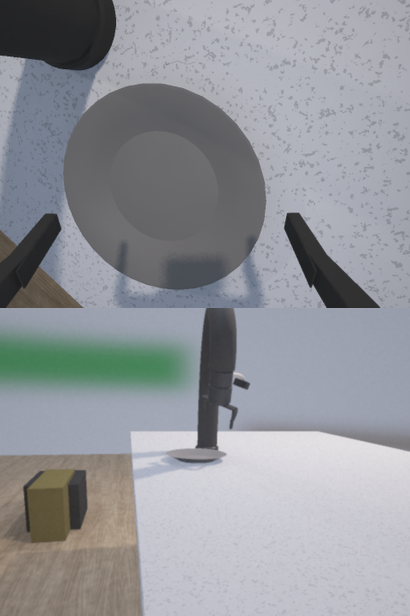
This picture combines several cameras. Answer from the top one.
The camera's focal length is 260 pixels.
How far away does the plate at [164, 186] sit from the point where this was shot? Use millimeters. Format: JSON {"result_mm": 260}
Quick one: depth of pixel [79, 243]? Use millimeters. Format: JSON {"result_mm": 307}
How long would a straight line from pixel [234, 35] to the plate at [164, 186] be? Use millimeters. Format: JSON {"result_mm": 150}
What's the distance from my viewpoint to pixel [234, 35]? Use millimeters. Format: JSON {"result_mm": 219}
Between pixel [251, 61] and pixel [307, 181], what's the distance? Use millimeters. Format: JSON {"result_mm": 113}
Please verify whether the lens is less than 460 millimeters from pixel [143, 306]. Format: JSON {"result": true}
